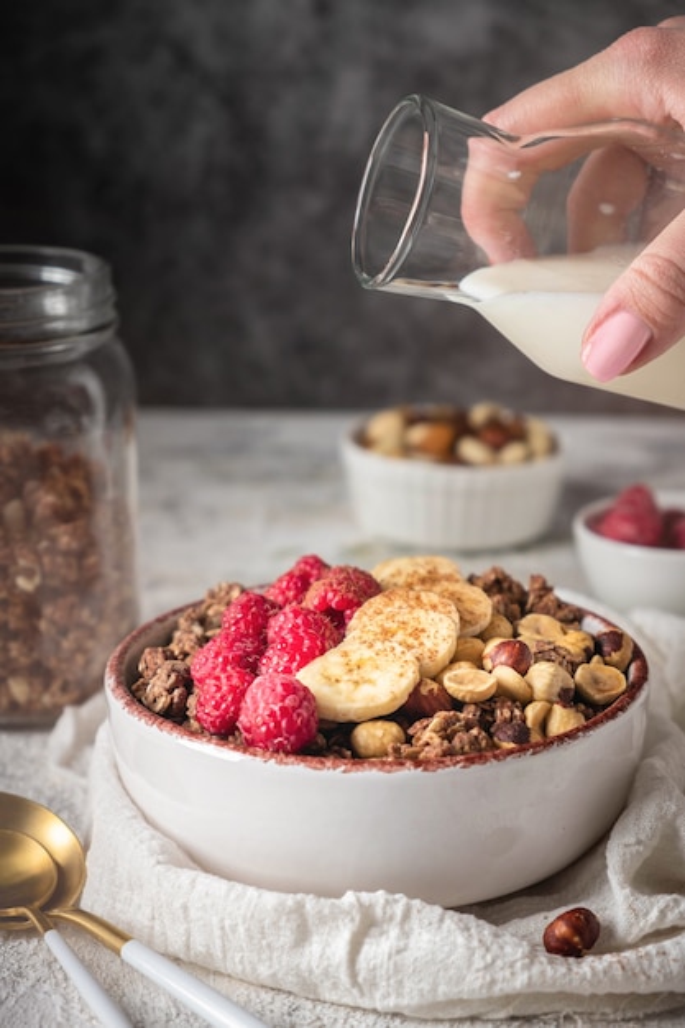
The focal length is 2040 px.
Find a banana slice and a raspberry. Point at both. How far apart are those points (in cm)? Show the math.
Banana slice: at (360, 679), depth ≈ 56.3 cm
Raspberry: at (278, 713), depth ≈ 54.4 cm
Difference in the image plane ≈ 2.3 cm
Depth difference = 56.3 − 54.4 = 1.9 cm
Distance = √(difference in the image plane² + depth difference²) = √(2.3² + 1.9²) = 3.0 cm
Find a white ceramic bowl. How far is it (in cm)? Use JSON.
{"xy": [376, 800], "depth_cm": 54.1}
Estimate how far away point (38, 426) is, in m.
0.703
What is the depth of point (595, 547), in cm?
82.2
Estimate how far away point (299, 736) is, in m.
0.548
